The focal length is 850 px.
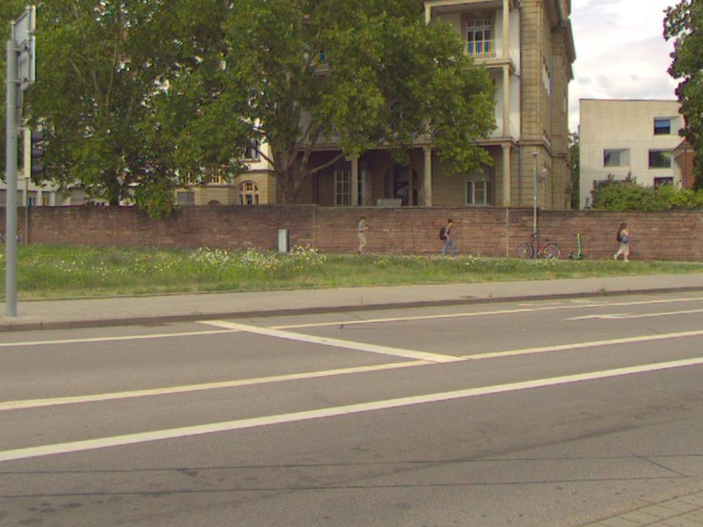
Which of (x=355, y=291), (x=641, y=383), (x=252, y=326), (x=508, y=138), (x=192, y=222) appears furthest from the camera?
(x=508, y=138)

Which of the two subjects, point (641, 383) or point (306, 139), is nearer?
point (641, 383)

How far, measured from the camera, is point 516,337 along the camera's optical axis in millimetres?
12448

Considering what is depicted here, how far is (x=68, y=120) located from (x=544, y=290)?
3638 cm

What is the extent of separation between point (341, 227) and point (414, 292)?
23653mm

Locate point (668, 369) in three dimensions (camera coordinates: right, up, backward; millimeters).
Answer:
(3318, -1063, -9775)

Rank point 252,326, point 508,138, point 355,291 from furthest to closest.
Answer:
point 508,138 → point 355,291 → point 252,326

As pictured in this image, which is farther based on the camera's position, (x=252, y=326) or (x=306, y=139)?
(x=306, y=139)

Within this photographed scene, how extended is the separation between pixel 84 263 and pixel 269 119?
21.2 meters

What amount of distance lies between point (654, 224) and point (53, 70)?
97.8 ft

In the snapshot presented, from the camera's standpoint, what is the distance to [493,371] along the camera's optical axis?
30.7 feet

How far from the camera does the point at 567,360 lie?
10.2 m

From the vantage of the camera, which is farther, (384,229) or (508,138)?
(508,138)

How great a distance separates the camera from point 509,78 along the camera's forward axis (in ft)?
174

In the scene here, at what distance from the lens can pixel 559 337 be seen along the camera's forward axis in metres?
12.4

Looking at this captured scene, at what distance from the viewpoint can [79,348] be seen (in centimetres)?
1064

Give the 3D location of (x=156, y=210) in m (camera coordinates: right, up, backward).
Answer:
(-10.75, 2.78, -45.93)

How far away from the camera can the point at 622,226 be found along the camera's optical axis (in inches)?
1608

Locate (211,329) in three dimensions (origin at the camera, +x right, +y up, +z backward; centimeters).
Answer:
(-212, -96, -1279)

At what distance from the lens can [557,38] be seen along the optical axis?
68.1m

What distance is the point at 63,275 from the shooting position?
18754 mm

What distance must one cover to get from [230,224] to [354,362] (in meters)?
35.2

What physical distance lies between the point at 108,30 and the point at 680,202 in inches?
1127
